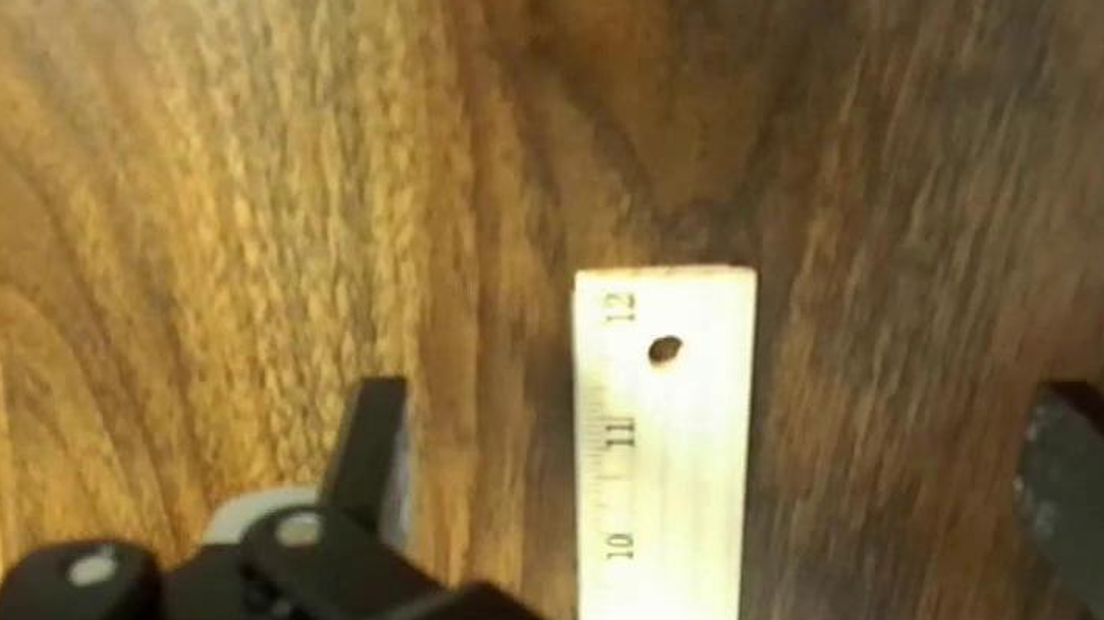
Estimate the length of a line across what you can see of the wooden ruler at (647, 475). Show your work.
Real span ≈ 3.2 cm
Endpoints: (576, 475), (745, 475)
Apparent span = 745 - 576 = 169 px
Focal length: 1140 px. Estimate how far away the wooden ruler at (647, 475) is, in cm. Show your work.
Distance from the camera = focal length * real span / apparent span = 1140 * 3.2 / 169 = 21.6 cm
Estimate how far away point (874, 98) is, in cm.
18.8
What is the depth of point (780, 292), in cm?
20.3
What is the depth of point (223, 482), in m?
0.218
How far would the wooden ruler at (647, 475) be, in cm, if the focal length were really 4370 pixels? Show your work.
Distance from the camera = focal length * real span / apparent span = 4370 * 3.2 / 169 = 82.7 cm
